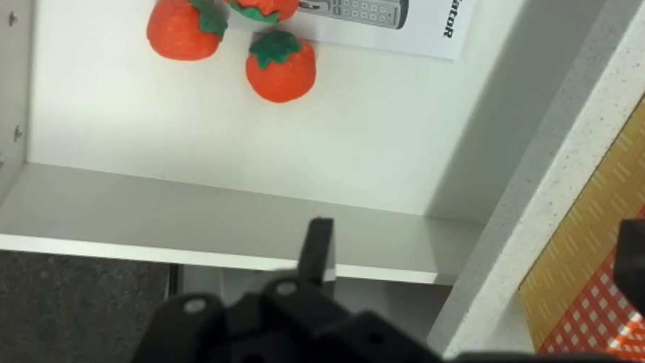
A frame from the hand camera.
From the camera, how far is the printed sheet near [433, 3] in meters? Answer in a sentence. The printed sheet near [433, 3] lies at roughly 0.399 meters from the camera.
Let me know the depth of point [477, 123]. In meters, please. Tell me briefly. The distance from the camera to point [477, 123] is 0.463 meters.
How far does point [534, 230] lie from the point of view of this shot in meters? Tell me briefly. The depth at point [534, 230] is 0.337 meters.
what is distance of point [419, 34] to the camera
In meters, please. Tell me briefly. Measured from the camera, point [419, 34] is 0.412 meters away.
